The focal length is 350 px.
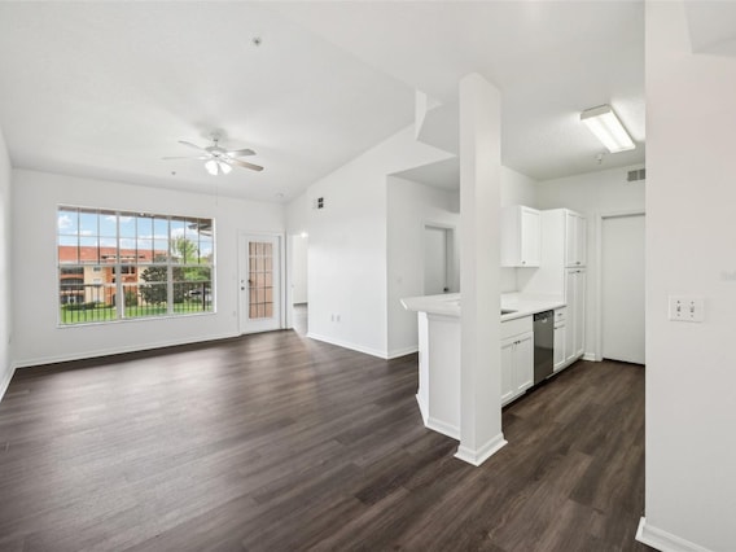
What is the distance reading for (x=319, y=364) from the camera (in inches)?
189

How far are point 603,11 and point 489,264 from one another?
156 cm

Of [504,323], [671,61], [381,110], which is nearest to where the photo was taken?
[671,61]

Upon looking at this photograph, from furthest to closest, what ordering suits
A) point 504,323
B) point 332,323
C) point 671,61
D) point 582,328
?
point 332,323
point 582,328
point 504,323
point 671,61

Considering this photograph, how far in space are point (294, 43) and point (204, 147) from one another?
7.18ft

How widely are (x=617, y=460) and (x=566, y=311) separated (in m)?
2.43

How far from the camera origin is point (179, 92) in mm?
3407

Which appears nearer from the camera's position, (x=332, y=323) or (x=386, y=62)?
(x=386, y=62)

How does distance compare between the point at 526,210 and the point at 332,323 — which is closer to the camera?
the point at 526,210

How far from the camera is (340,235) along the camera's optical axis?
5976mm

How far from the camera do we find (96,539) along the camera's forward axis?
5.52 feet

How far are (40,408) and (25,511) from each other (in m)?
1.88

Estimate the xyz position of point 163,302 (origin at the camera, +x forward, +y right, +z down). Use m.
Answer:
(5.97, -3.61, 0.47)

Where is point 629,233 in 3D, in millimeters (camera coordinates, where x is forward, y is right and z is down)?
(4902, 3542, -573)

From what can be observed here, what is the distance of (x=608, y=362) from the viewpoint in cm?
499

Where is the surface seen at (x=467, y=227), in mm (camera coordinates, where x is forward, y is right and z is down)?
(2526, 705, -348)

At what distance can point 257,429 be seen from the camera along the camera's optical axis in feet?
9.48

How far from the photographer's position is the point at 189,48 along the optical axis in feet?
9.42

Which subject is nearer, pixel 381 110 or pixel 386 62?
pixel 386 62

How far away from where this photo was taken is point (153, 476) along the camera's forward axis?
2.23m

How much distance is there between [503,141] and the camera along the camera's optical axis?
3.97 meters

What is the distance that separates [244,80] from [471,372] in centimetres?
336

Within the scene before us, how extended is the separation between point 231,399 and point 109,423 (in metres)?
1.04
